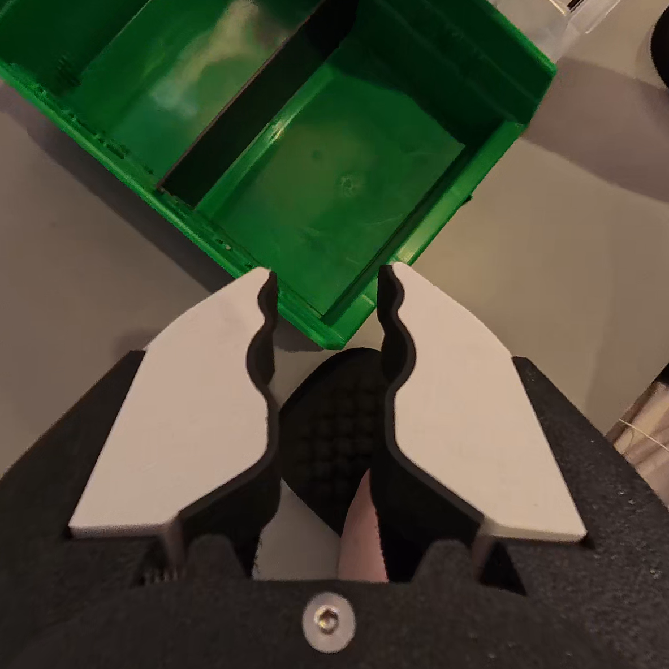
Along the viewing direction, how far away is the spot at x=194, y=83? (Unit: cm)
33.7 centimetres.

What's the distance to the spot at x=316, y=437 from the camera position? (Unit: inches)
13.6 inches.

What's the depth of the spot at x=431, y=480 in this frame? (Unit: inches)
2.8 inches.

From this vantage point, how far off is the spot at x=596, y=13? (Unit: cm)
30.6 centimetres.

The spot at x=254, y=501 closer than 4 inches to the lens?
Yes.

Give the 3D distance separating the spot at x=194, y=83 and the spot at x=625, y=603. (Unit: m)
0.386 metres.

